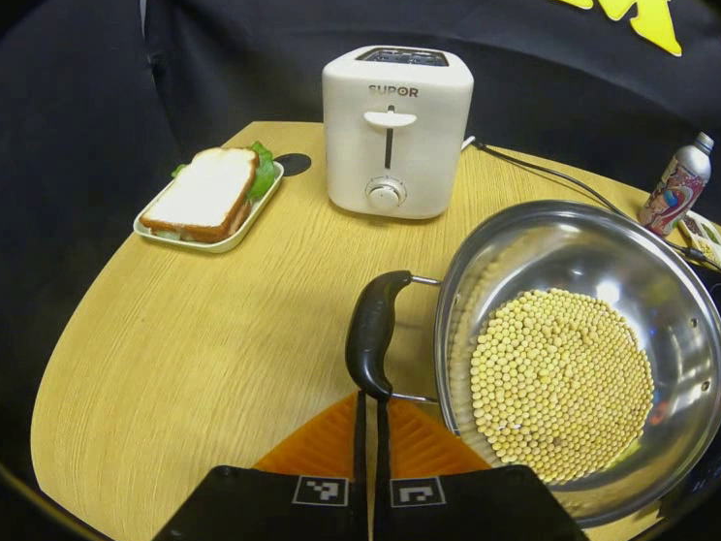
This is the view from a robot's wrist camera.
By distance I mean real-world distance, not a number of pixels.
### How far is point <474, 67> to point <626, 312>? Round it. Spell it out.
Forty-six centimetres.

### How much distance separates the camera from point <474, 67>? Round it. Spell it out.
Thirty-eight centimetres.

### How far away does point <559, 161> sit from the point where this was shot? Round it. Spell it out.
Forty-six centimetres.

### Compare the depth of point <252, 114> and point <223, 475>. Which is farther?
Point <252, 114>.

